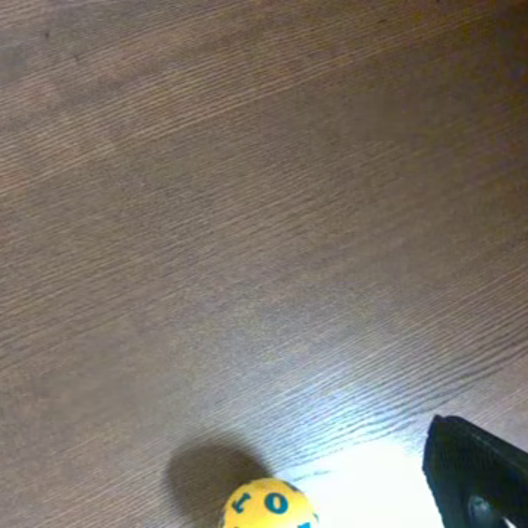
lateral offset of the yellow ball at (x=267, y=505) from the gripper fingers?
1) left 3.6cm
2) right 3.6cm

2

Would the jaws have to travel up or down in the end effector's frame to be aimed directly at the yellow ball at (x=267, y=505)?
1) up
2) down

2

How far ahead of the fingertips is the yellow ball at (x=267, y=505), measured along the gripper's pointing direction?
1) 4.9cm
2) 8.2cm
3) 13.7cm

3

